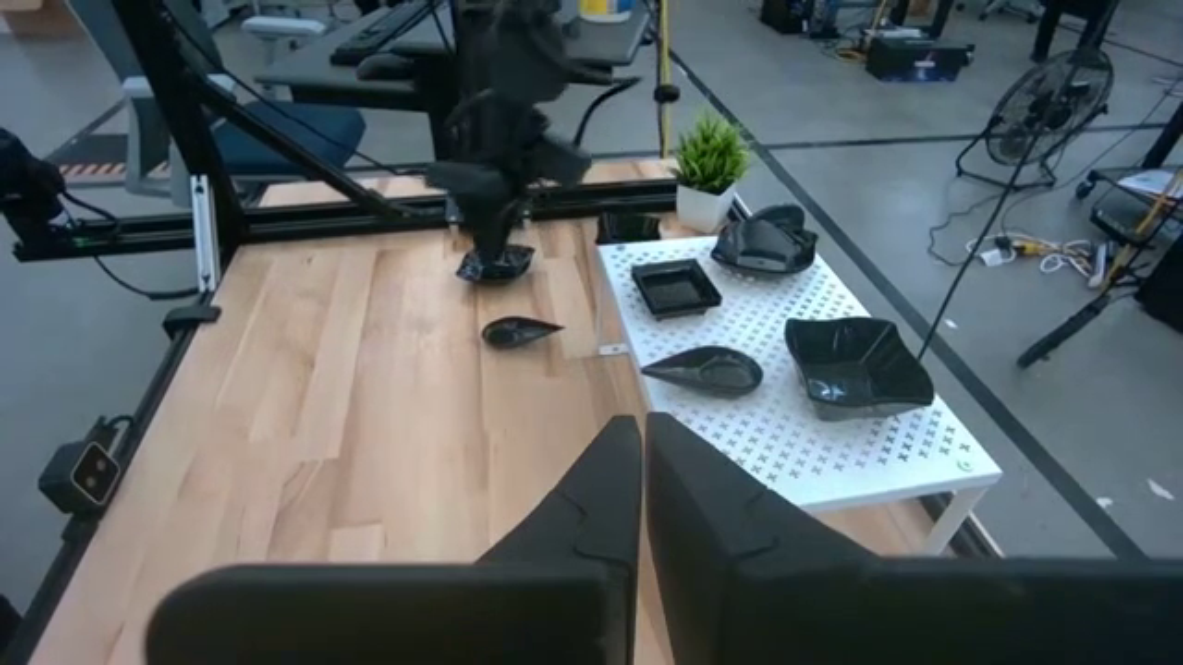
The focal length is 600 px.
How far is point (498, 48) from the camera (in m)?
0.44
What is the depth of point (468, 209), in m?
0.53
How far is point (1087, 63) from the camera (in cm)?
278.7
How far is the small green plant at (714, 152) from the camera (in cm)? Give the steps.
Actual size ≈ 10.1 cm
Endpoints: (683, 183), (737, 130)
Apparent size = √((737 − 683)² + (183 − 130)²) = 76 px
Depth = focal length × actual size / apparent size = 600 × 10.1 / 76 = 79.7 cm
